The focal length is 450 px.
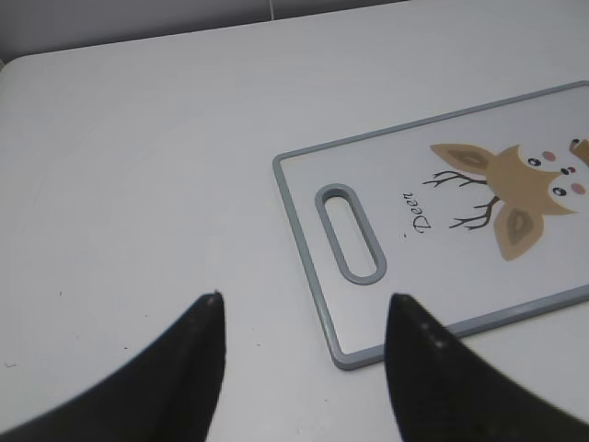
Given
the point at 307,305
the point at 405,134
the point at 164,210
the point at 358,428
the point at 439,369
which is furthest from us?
the point at 405,134

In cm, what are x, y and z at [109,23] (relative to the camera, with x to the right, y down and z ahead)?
(-26.6, -26.0, 64.4)

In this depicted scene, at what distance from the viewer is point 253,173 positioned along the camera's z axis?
468 millimetres

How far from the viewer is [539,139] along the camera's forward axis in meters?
0.460

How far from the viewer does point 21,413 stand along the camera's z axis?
334 mm

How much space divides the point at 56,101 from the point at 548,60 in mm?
605

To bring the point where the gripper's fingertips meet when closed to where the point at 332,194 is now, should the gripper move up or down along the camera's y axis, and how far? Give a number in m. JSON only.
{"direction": "up", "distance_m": 0.045}

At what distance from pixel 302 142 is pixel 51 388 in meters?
0.318

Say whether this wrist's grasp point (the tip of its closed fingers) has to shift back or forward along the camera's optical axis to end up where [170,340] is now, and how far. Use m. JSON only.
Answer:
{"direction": "back", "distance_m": 0.027}

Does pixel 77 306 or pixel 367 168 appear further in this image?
pixel 367 168

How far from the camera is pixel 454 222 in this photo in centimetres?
40.4

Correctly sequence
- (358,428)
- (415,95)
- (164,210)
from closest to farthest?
(358,428) < (164,210) < (415,95)

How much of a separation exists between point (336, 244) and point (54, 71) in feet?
1.579

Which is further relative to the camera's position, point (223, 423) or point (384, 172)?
point (384, 172)

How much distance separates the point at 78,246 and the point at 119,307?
0.281 ft

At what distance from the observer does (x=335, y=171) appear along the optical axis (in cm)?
45.6

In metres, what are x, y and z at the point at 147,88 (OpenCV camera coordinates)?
(-0.190, -0.151, 0.578)

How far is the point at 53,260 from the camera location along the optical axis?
1.378 feet

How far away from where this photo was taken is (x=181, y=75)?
59.1 cm

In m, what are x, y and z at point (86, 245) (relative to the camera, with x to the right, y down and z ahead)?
(-0.198, 0.036, 0.428)

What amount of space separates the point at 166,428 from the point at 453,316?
31.0 centimetres

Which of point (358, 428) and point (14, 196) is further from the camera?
point (14, 196)

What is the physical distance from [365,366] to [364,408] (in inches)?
1.16

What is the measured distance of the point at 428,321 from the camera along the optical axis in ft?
0.321

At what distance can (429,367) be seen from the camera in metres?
0.082

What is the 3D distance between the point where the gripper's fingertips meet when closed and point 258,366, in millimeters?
239

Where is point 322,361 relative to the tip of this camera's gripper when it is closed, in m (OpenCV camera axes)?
(0.017, 0.083, 0.219)
